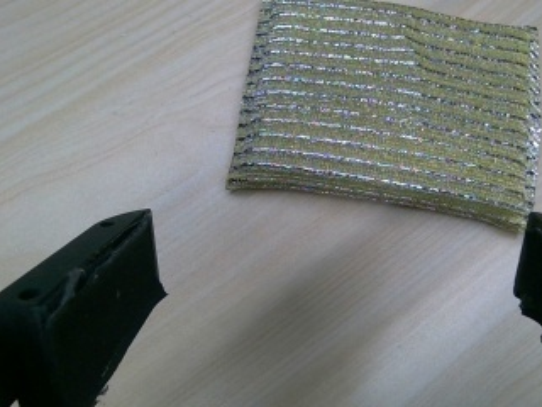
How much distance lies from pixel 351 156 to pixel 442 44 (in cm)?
6.7

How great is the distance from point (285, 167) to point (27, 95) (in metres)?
0.125

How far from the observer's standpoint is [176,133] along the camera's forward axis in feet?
0.556

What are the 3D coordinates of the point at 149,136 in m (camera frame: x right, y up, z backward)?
(-0.054, 0.030, -0.170)

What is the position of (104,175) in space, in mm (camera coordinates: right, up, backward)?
(-72, 12, -167)

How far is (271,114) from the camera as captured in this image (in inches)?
6.12

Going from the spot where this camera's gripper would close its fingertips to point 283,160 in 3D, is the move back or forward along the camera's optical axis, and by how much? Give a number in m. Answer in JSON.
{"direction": "forward", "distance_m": 0.039}

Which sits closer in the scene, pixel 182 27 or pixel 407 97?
pixel 407 97

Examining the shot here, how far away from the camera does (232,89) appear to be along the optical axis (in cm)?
17.2

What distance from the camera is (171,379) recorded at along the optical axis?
148 millimetres

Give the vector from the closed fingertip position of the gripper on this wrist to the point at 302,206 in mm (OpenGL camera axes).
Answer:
(-6, 6, -47)

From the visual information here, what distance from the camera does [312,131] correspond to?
0.152 metres

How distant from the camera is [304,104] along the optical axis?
0.155m

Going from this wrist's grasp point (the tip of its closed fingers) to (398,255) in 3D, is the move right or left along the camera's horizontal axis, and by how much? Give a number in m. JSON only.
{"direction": "right", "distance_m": 0.035}

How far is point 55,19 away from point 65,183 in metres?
0.083

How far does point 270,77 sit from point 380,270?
95mm

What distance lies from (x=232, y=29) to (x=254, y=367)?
15.2cm

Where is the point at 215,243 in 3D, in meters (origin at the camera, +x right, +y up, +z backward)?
(-0.023, -0.017, -0.158)

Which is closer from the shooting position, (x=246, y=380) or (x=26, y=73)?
(x=246, y=380)

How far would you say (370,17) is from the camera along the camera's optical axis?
160mm

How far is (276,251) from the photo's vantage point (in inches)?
6.13

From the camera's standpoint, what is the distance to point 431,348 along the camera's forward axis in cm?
14.3

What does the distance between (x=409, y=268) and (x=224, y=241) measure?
0.259 ft

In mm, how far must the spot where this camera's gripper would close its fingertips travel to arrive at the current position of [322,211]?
46
